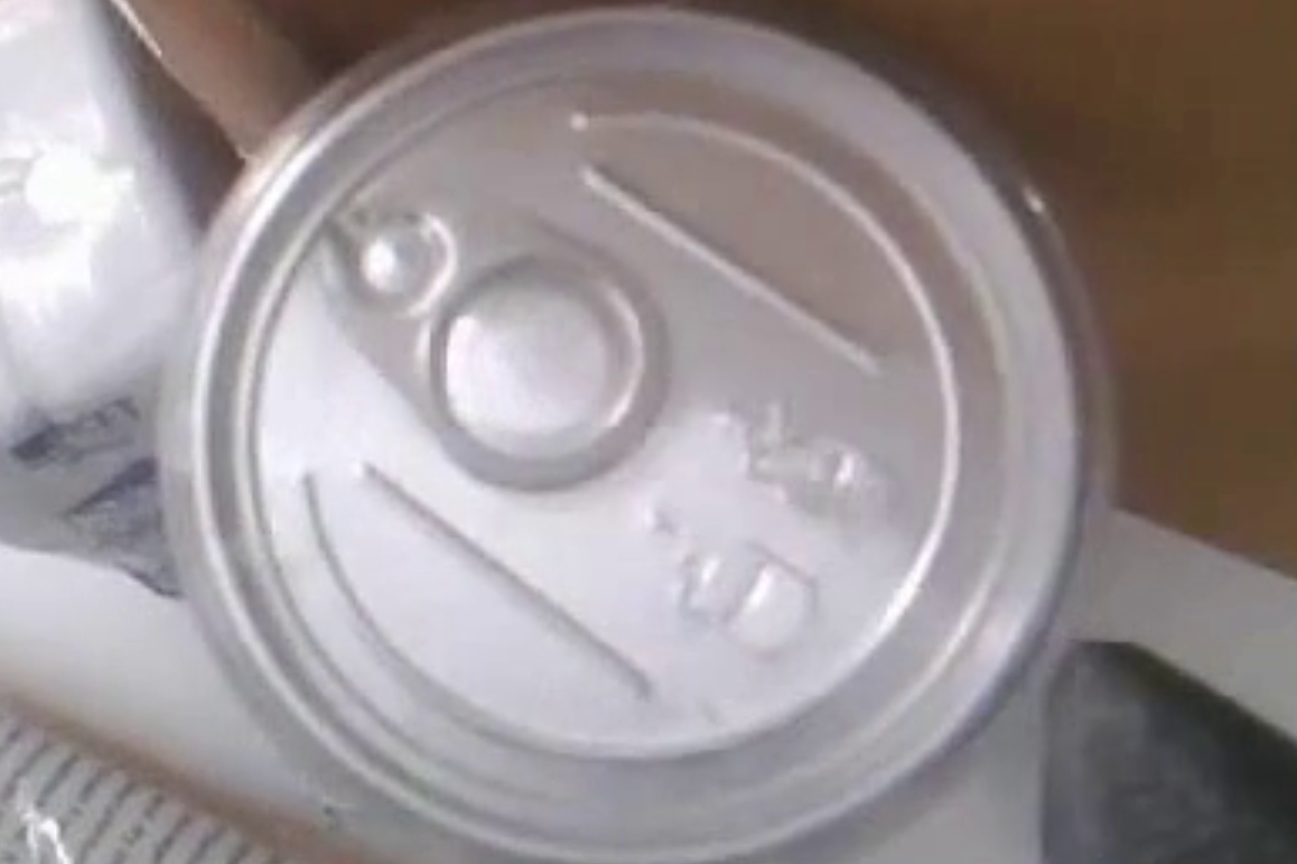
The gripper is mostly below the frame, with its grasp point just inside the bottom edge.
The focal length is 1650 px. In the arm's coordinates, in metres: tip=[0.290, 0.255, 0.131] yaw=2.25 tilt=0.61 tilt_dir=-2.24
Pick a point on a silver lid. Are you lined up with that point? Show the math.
Silver lid: pixel (633, 432)
Going straight down, the gripper lands at: (452, 822)
Error right in the picture ~ 0.013 m
Error up in the picture ~ 0.029 m
Picture right, in the arm's axes = (cos(yaw), sin(yaw)) = (cos(2.25), sin(2.25)) = (-0.628, 0.778)
Picture up, in the arm's axes = (-sin(yaw), cos(yaw)) = (-0.778, -0.628)
Move = error right * picture right + error up * picture up = 0.013 * (-0.628, 0.778) + 0.029 * (-0.778, -0.628) = (-0.031, -0.008) m
Target = tip + move = (0.290, 0.255) + (-0.031, -0.008) = (0.259, 0.247) m
Distance to move = sqrt((-0.031)**2 + (-0.008)**2) = 0.032 m
Lined up (within 0.02 m)? 0.032 >= 0.02, so no
